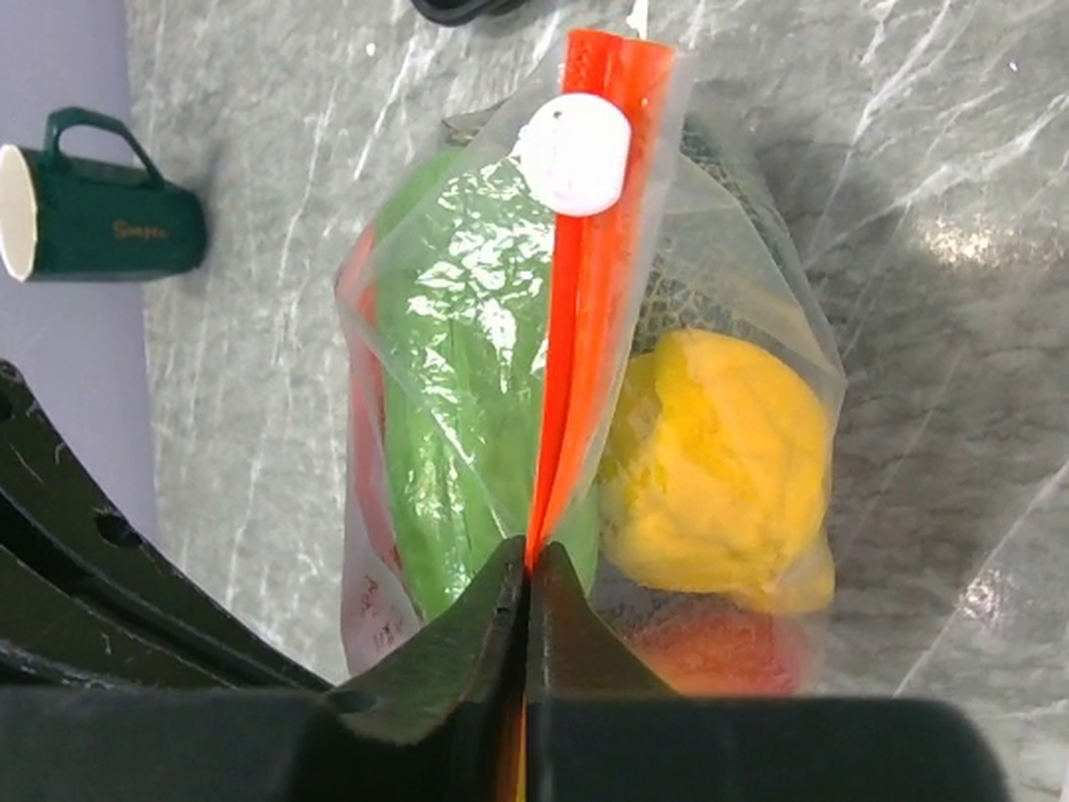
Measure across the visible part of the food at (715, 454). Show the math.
True size ≈ 5.9 cm
Edge pixels: (715, 333), (715, 593)
Size in the image = 593 − 333 = 260 px
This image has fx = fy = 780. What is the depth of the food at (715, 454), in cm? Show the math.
Distance = focal length × true size ÷ size in the image = 780 × 5.9 ÷ 260 = 17.7 cm
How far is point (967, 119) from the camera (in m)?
0.233
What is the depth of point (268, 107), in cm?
48.4
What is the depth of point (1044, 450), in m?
0.231
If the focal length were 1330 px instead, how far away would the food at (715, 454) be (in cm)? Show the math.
Distance = focal length × true size ÷ size in the image = 1330 × 5.9 ÷ 260 = 30.2 cm
